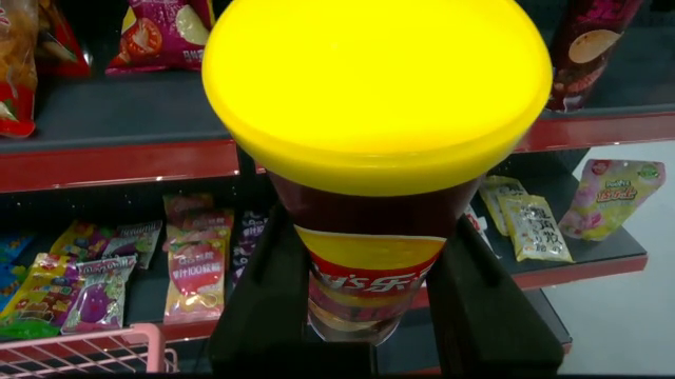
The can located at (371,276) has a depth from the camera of 80 millimetres.
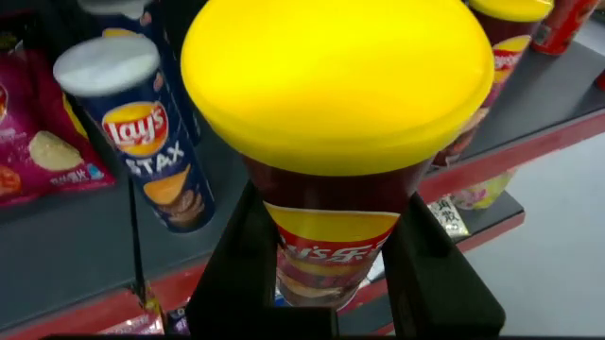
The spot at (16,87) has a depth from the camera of 343 millimetres.
